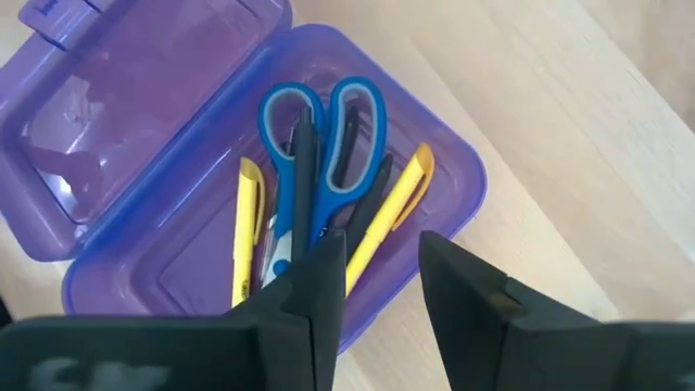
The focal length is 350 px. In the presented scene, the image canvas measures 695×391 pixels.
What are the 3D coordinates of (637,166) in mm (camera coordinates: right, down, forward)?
(165, -17, 200)

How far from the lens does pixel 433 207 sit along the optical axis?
0.682 feet

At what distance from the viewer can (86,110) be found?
23.4 centimetres

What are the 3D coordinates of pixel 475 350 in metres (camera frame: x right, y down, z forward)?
(0.026, 0.032, 0.073)

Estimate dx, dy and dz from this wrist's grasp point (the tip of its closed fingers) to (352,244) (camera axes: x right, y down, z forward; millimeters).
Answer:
(-8, 8, 86)

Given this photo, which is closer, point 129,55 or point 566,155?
point 566,155

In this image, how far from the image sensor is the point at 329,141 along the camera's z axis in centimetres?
19.3

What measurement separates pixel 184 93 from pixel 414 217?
165 millimetres

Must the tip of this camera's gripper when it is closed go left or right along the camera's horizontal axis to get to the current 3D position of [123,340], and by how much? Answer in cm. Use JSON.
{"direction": "left", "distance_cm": 3.3}

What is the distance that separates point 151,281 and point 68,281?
0.139 ft

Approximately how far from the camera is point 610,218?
0.653 feet

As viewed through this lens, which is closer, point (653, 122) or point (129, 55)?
point (653, 122)

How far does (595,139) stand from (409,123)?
10.7 centimetres

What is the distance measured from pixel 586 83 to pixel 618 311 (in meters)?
0.131

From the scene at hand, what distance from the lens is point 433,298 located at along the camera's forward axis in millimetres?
95

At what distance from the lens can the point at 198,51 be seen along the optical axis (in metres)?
0.229

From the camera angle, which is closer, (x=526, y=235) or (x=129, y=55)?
(x=526, y=235)

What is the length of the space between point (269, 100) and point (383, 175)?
7.5cm

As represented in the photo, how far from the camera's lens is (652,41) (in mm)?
204

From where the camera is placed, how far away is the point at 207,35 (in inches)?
9.02

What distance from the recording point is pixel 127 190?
19.2 cm

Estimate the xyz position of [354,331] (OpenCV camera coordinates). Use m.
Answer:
(0.004, 0.077, 0.202)

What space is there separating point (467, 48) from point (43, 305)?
0.314 meters

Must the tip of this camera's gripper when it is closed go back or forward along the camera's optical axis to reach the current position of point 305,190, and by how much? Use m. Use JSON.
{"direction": "forward", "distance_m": 0.081}

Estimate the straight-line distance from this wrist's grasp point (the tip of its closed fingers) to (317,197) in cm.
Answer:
8.9
